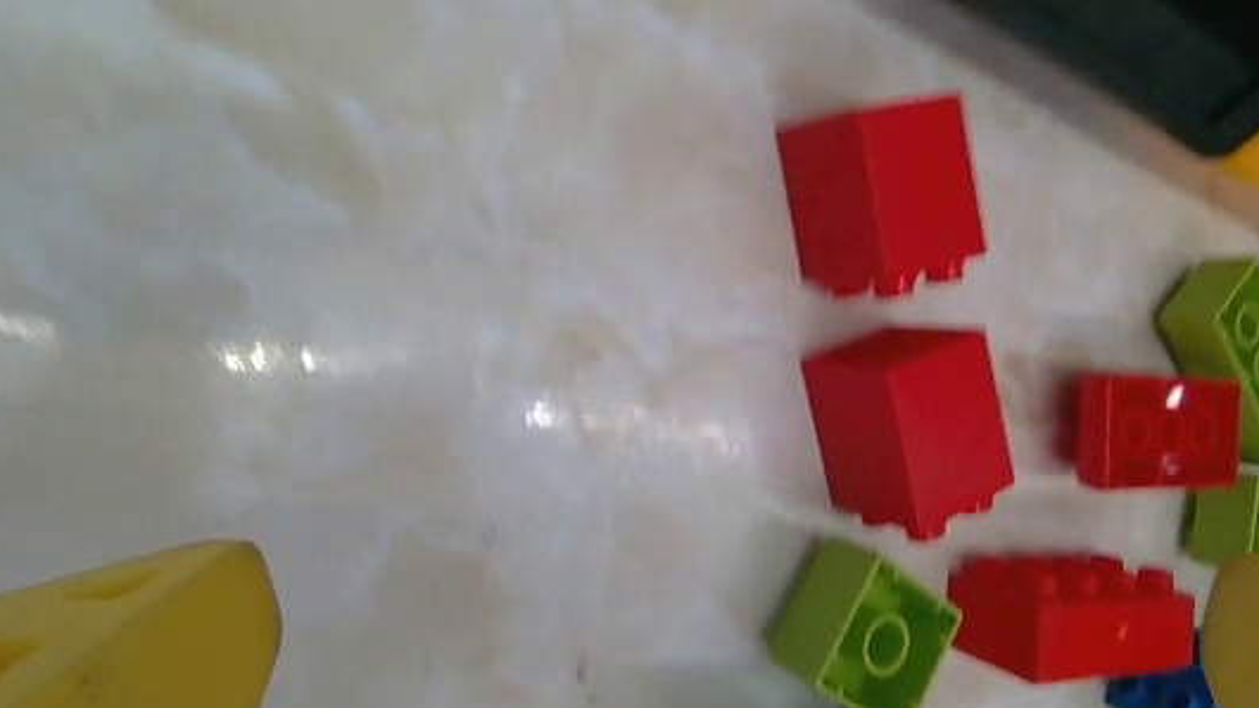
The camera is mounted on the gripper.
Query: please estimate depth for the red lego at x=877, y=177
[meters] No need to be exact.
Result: Seen from the camera, the red lego at x=877, y=177 lies at a depth of 0.20 meters.
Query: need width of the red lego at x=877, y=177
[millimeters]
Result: A gripper closing on the red lego at x=877, y=177 needs an opening of about 42 millimeters.
